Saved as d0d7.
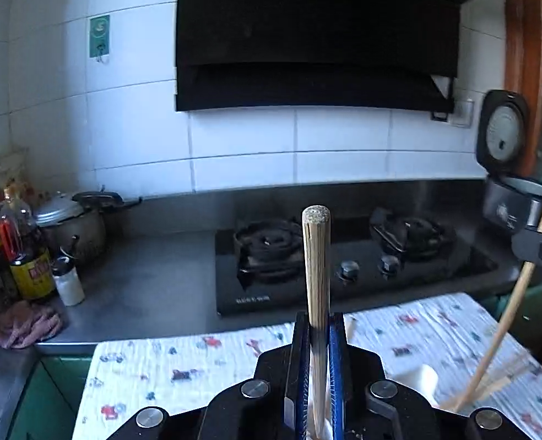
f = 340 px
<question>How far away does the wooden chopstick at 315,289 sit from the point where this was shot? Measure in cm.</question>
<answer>10.1 centimetres</answer>
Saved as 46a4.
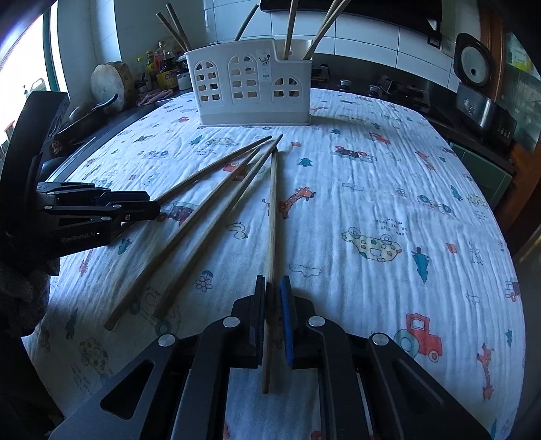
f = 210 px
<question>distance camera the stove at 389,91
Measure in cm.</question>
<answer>58.6 centimetres</answer>
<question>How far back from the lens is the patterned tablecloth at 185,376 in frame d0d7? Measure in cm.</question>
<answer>51.2 centimetres</answer>
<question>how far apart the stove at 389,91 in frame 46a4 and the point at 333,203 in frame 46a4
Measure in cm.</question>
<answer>78.4 centimetres</answer>
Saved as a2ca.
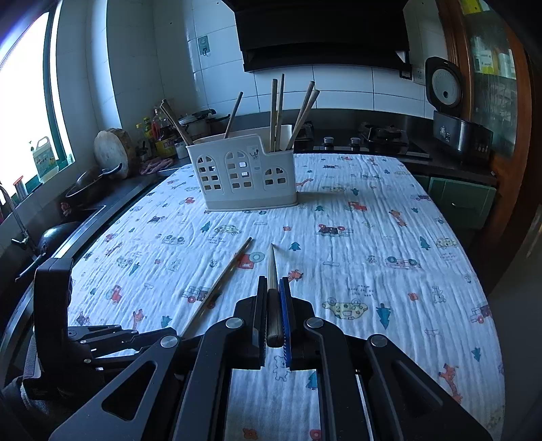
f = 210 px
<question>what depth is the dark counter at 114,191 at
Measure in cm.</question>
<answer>76.5 centimetres</answer>
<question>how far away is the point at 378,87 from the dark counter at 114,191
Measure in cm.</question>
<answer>144.6 centimetres</answer>
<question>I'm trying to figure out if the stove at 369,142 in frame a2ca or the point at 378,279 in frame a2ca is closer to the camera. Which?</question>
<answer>the point at 378,279 in frame a2ca</answer>
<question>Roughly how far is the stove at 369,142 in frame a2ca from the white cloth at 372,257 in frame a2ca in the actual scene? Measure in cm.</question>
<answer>70.6 centimetres</answer>
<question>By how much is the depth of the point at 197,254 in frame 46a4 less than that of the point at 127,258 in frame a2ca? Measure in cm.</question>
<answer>18.8 centimetres</answer>
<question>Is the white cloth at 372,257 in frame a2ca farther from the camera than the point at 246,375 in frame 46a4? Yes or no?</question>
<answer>yes</answer>
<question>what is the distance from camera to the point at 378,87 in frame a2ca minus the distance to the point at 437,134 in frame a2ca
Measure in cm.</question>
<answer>15.7 centimetres</answer>
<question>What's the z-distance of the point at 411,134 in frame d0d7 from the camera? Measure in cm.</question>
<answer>110.7 centimetres</answer>
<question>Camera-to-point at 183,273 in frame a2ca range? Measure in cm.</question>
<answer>28.9 centimetres</answer>
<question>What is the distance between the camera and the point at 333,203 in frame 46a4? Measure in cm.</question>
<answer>17.9 centimetres</answer>
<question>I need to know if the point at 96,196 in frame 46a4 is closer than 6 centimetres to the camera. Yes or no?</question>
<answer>no</answer>
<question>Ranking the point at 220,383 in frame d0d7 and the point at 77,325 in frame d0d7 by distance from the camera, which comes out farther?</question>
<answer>the point at 77,325 in frame d0d7</answer>
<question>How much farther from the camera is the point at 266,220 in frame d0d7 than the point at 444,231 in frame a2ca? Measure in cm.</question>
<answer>73.8 centimetres</answer>
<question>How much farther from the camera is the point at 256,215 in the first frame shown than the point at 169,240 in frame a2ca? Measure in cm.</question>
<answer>74.8 centimetres</answer>
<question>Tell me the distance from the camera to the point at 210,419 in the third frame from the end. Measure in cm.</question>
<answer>6.7 centimetres</answer>
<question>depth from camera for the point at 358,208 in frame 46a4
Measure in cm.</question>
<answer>17.4 centimetres</answer>
